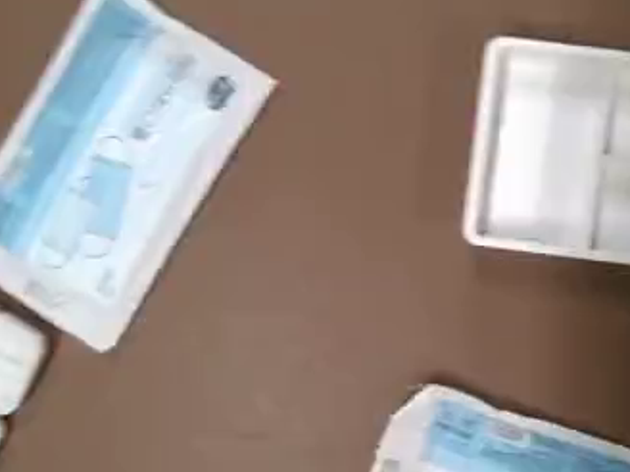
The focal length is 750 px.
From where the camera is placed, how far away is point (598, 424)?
0.532 m

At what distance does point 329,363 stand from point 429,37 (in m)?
0.254

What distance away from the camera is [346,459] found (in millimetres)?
568

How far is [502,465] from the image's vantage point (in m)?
0.531

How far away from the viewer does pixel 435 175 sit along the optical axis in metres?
0.553

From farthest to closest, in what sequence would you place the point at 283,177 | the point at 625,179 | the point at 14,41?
1. the point at 14,41
2. the point at 283,177
3. the point at 625,179

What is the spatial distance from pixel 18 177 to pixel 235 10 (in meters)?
0.205

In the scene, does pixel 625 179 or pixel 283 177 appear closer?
pixel 625 179

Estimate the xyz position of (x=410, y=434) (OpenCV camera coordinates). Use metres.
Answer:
(0.072, 0.150, 0.547)

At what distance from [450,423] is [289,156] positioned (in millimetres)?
233

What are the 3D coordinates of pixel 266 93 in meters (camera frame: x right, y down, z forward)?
(-0.034, -0.105, 0.574)

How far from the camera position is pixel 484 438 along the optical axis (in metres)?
0.533

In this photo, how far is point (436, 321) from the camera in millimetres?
554

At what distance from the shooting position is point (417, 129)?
55.5 centimetres

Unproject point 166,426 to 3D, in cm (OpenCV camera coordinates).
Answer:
(-11.5, 15.0, 59.4)

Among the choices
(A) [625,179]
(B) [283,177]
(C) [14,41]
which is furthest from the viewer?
(C) [14,41]

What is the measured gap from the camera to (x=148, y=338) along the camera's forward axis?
59.5 centimetres

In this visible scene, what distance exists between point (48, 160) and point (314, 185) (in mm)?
198

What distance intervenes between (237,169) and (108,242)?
0.112 m

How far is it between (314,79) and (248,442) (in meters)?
0.281

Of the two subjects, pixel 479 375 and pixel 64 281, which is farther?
pixel 64 281

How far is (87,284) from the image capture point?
596 mm
